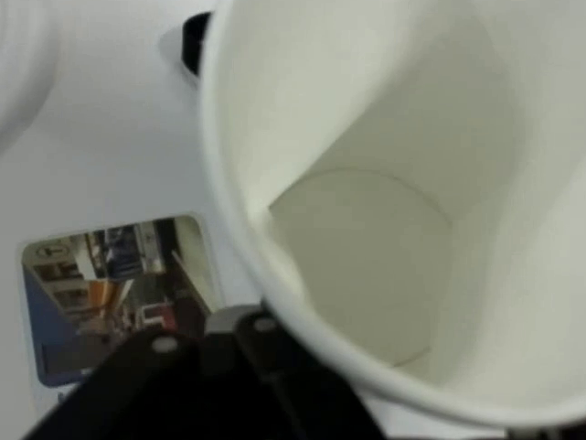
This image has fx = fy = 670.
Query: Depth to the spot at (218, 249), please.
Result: 18.9 centimetres
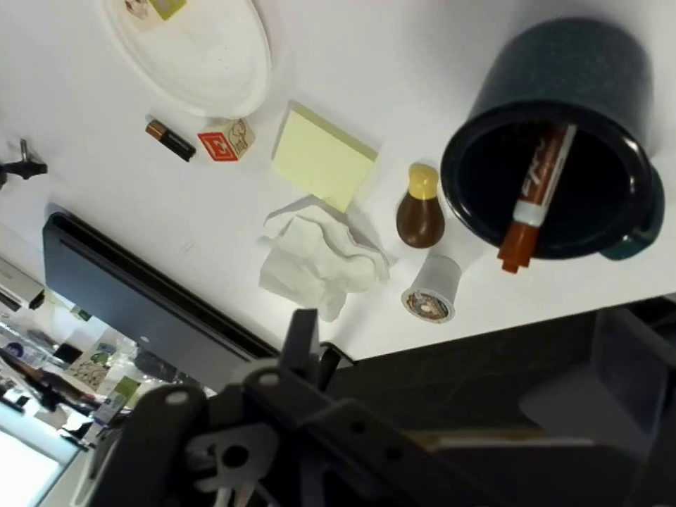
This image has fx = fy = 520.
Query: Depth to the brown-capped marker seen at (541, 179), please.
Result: 26.9 centimetres
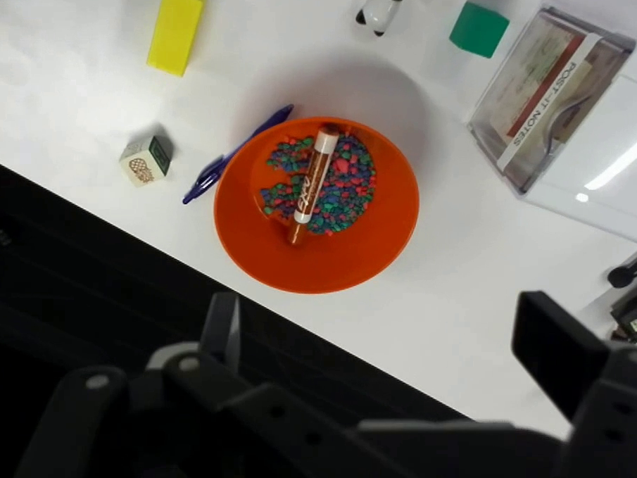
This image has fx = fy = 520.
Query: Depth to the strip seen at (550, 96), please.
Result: 36.4 centimetres
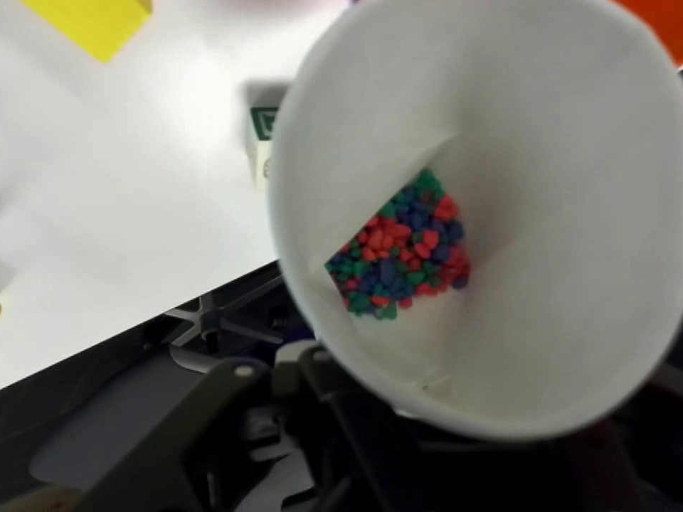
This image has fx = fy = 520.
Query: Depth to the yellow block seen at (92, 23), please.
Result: 18.8 centimetres
